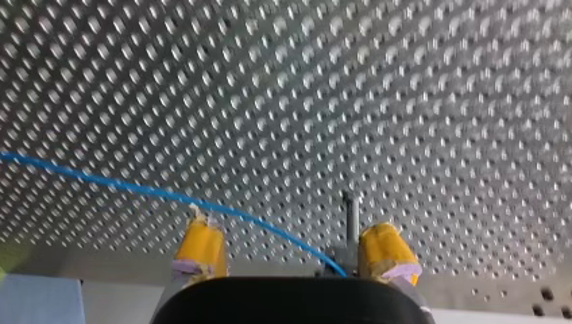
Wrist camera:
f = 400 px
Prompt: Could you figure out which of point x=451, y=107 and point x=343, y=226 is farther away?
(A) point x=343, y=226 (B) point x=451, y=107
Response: A

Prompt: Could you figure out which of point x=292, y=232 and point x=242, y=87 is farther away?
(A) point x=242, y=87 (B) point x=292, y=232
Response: B

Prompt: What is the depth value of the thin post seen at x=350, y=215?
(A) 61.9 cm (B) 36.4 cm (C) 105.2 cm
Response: B

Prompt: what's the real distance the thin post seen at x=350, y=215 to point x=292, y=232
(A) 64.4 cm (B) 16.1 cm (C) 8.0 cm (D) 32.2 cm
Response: C

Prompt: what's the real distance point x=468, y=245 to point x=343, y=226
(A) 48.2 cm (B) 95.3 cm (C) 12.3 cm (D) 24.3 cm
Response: C

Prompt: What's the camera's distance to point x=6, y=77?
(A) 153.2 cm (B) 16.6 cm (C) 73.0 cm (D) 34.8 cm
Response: D

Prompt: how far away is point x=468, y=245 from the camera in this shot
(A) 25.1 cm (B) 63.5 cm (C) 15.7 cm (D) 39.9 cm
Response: D

